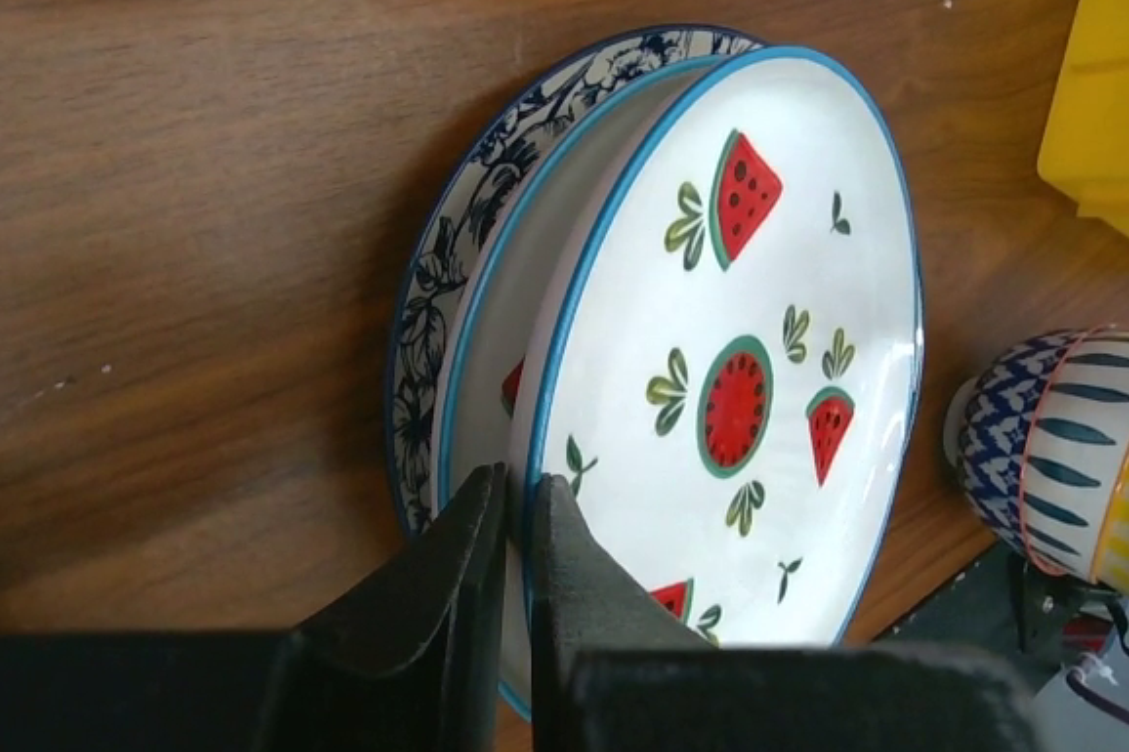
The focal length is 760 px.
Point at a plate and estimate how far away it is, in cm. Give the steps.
Position in the image: (727, 354)
Endpoints: (666, 592), (806, 51)
Apparent span = sqrt((806 - 666)**2 + (592 - 51)**2) = 559 px
True span ~ 14.6 cm
Depth = focal length * true span / apparent span = 760 * 14.6 / 559 = 19.8 cm
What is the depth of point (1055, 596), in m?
0.449
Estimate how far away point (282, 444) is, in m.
0.203
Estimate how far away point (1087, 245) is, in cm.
42.6
